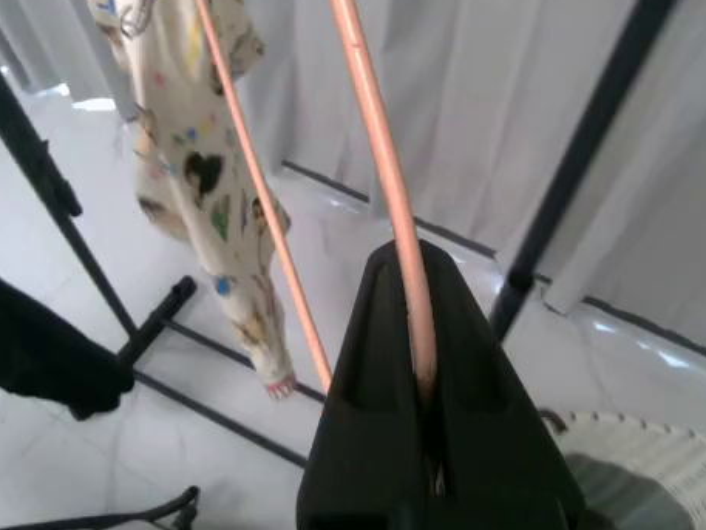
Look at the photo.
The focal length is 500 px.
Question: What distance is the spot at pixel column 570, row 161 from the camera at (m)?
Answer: approximately 0.362 metres

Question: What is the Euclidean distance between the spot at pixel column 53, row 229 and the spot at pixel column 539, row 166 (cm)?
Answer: approximately 128.9 centimetres

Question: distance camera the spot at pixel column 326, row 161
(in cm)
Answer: approximately 149.3 centimetres

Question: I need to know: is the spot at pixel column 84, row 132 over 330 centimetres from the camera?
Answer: no

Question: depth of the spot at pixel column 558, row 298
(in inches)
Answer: approximately 49.3 inches

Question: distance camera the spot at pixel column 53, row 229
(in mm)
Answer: approximately 1392 millimetres

